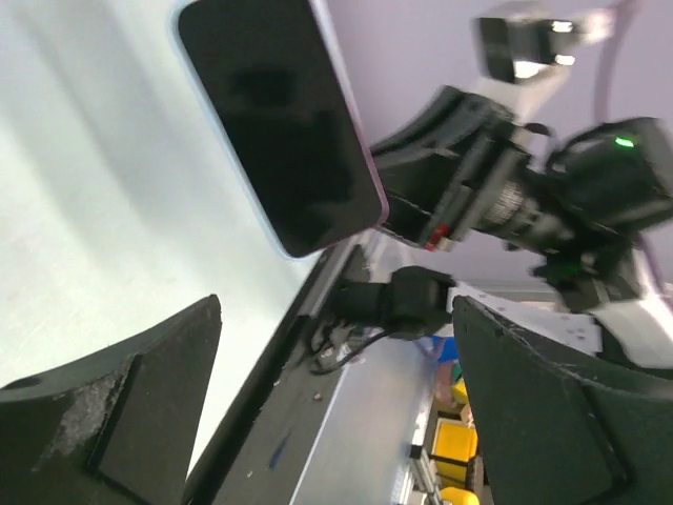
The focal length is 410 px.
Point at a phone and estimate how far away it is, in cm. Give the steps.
Position in the image: (258, 53)
Edge pixels: (230, 137), (343, 90)
Span in pixels = sqrt((343 - 230)^2 + (137 - 90)^2) = 122 px
True span ≈ 6.6 cm
Depth = focal length * true span / span in pixels = 410 * 6.6 / 122 = 22.2 cm
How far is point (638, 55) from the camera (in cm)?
53.1
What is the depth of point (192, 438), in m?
0.120
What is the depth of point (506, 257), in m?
0.819
